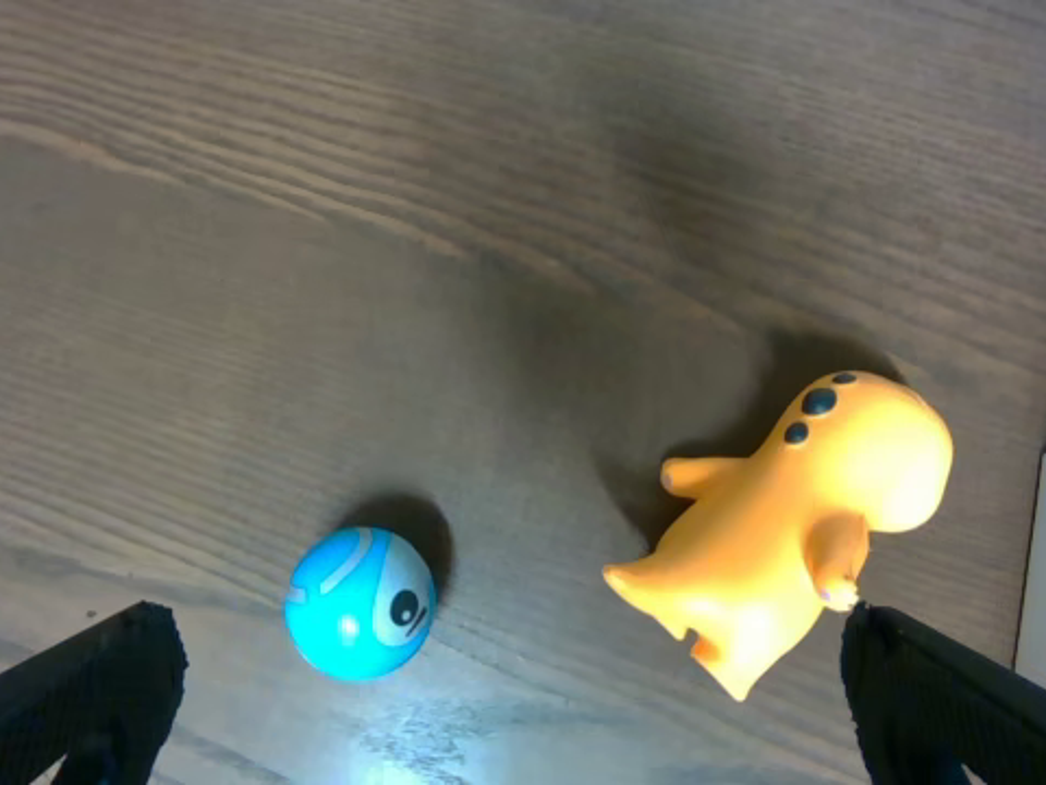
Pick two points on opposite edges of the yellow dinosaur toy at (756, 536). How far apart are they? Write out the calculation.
Physical size ≈ 13.0 cm
Edge pixels: (669, 634), (895, 382)
Apparent size = sqrt((895 - 669)^2 + (634 - 382)^2) = 338 px
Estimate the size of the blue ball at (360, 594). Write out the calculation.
Physical size ≈ 5.6 cm
Edge pixels: (360, 528), (360, 679)
Apparent size = 679 - 528 = 151 px
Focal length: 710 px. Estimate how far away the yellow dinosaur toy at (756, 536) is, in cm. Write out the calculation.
Distance = focal length * physical size / apparent size = 710 * 13.0 / 338 = 27.3 cm
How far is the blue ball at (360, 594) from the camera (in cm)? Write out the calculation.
Distance = focal length * physical size / apparent size = 710 * 5.6 / 151 = 26.3 cm
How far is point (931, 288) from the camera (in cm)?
33.5
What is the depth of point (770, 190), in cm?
34.7
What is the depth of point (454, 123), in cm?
36.0
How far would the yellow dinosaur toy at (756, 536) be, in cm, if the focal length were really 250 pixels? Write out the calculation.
Distance = focal length * physical size / apparent size = 250 * 13.0 / 338 = 9.6 cm
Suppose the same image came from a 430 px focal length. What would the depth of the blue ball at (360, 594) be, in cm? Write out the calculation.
Distance = focal length * physical size / apparent size = 430 * 5.6 / 151 = 15.9 cm
